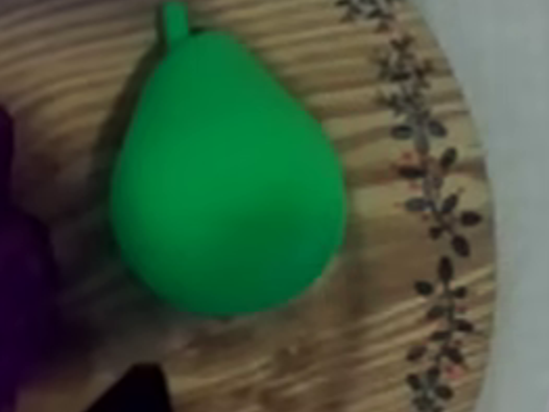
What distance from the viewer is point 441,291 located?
0.29 meters

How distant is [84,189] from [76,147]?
14 mm

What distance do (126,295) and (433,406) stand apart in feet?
0.40

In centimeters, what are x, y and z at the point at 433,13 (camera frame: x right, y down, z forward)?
(5.8, -7.2, 29.1)

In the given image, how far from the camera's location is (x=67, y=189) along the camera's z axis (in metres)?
0.26

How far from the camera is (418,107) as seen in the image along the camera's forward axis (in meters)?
0.28

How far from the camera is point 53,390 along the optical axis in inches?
10.56

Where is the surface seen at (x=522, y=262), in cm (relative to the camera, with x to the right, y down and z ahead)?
(9.9, 2.2, 31.2)

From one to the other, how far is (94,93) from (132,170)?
45mm

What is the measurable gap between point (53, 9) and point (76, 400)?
13.2 cm

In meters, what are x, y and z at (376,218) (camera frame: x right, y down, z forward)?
(0.036, 0.004, 0.283)

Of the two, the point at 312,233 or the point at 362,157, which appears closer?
the point at 312,233

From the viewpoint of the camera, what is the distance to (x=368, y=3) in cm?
26.8

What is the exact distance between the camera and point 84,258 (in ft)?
0.87

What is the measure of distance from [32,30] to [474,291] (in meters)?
0.18

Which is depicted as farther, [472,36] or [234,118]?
[472,36]

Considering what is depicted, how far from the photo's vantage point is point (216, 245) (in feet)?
0.74

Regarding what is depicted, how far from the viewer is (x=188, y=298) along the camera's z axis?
0.23 metres

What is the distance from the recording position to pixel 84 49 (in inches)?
10.08

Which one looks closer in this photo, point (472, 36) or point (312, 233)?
point (312, 233)

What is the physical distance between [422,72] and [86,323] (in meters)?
0.14
